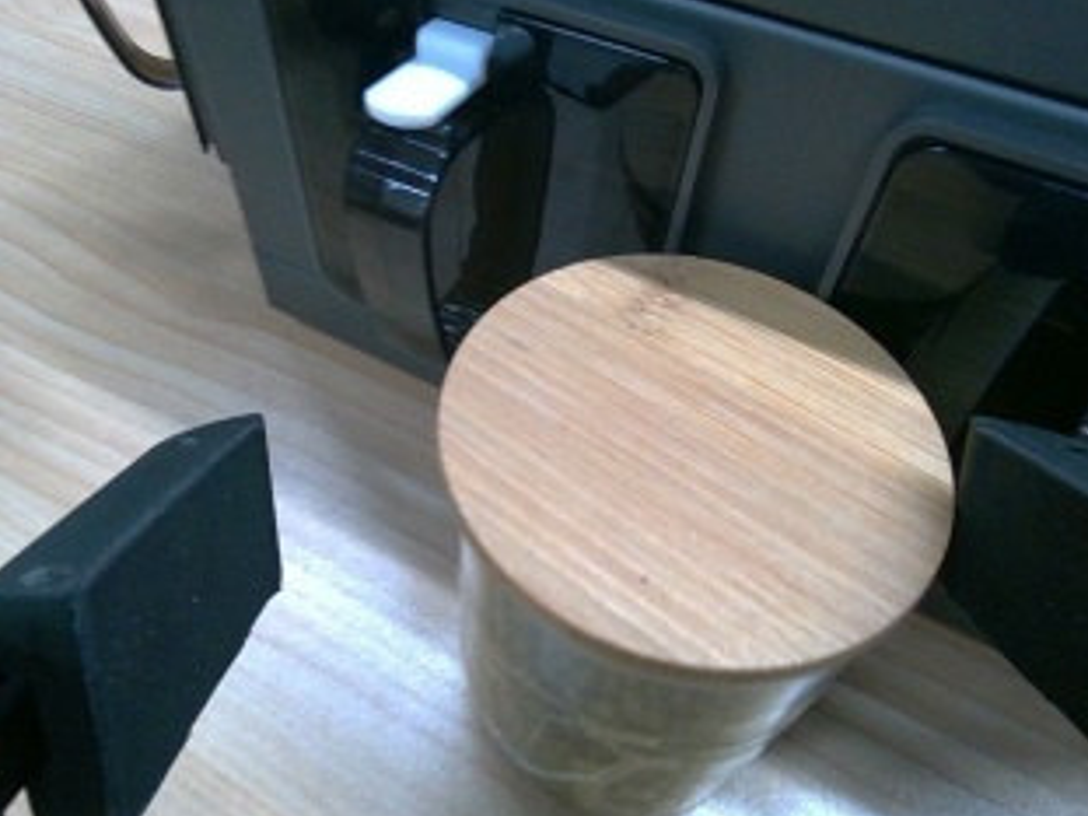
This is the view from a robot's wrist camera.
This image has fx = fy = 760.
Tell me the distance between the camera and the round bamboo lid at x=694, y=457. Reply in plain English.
9.7 centimeters or so.
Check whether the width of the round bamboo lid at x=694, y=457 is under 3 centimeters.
no
